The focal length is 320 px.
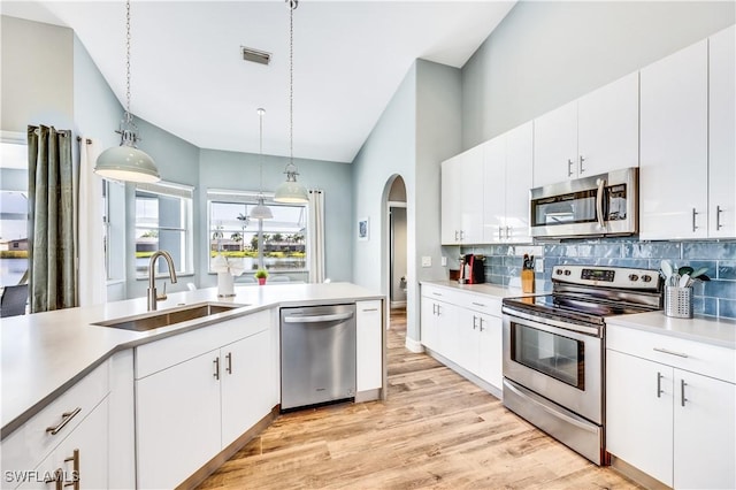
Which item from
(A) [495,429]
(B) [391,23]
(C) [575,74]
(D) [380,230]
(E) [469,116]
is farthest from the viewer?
(D) [380,230]

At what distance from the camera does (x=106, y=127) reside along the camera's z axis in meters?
3.81

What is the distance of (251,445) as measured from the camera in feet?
6.89

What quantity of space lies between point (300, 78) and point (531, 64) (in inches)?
105

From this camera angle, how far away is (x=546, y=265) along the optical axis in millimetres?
3006

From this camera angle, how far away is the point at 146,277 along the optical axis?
194 inches

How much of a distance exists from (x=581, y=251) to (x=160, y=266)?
5.90 metres

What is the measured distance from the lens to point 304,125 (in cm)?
523

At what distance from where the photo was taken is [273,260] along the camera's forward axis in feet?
21.2

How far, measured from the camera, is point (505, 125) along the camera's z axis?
353 centimetres

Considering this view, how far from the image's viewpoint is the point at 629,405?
1.78 meters

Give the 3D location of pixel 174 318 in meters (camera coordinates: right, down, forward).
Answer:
(-1.29, 0.49, 2.10)

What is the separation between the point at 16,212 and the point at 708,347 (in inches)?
229

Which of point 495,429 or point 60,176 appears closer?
point 495,429

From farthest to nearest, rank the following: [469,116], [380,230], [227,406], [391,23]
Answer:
1. [380,230]
2. [469,116]
3. [391,23]
4. [227,406]

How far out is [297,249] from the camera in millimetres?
6609

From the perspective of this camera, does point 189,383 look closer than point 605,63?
Yes

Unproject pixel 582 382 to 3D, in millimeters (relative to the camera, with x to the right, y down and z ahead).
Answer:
(1353, 867, 1995)

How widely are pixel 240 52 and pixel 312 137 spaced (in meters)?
2.20

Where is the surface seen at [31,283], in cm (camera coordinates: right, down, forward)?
(-308, 35, 290)

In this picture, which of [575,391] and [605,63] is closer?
[575,391]

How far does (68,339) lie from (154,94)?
155 inches

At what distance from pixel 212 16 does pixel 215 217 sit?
375cm
